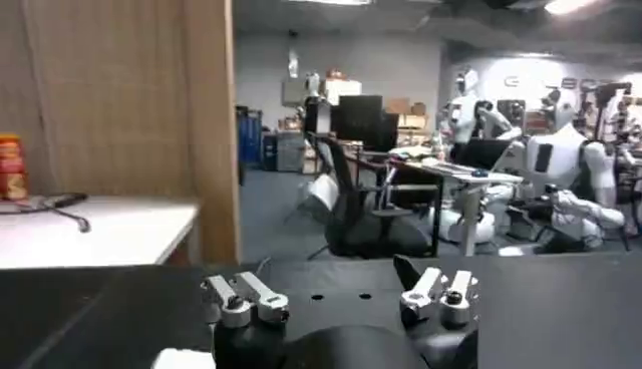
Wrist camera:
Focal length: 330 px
- point (177, 161) camera depth: 1.38 metres.
- point (88, 125) camera depth: 1.27 metres.
- point (358, 274) camera depth: 0.61 metres.
